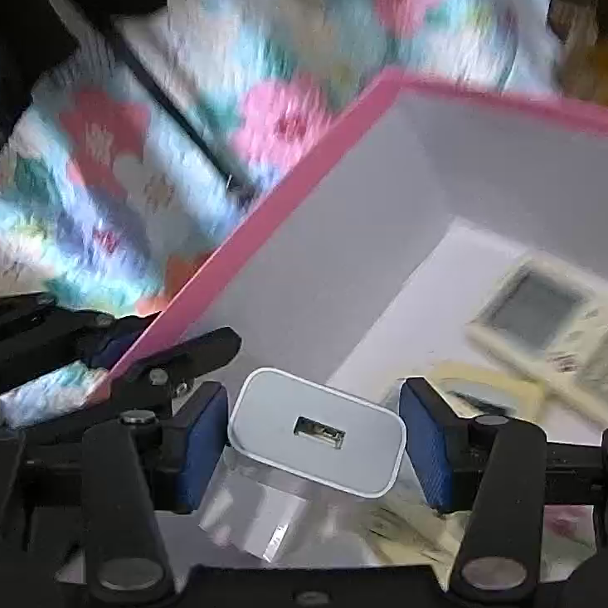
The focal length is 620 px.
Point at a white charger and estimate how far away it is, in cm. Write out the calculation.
Location: (312, 431)
Edge pixels: (303, 477), (334, 389)
Size in pixels = sqrt((334 - 303)^2 + (477 - 389)^2) = 93 px
True size ≈ 2.0 cm
Distance from the camera = focal length * true size / size in pixels = 620 * 2.0 / 93 = 13.3 cm
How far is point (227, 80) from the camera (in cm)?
79.3
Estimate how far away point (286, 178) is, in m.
0.259
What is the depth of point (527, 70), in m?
1.053
